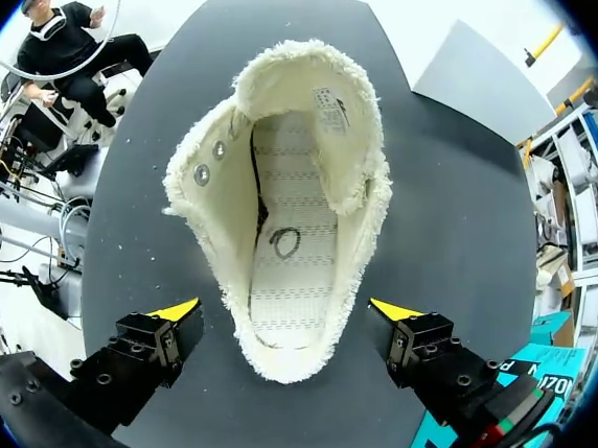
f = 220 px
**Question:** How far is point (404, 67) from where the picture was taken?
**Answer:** 24.6 centimetres

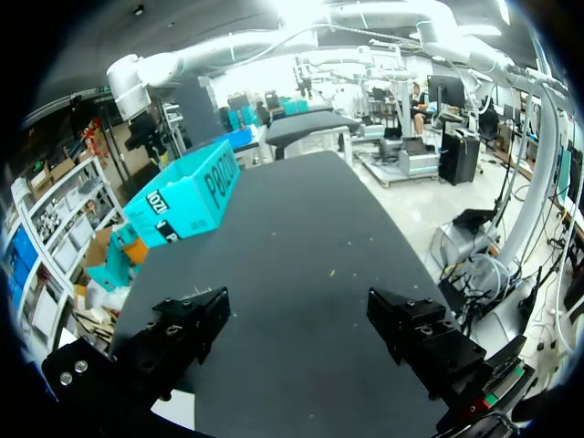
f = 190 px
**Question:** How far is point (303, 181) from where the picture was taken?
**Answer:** 59.1 centimetres

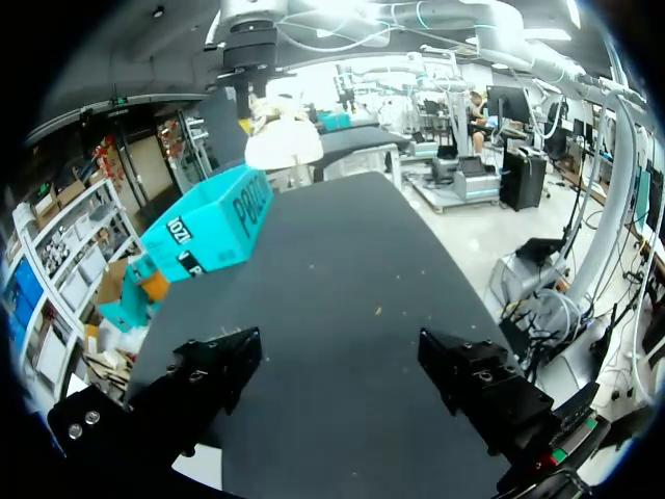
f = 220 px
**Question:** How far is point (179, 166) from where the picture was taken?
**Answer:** 253.8 centimetres

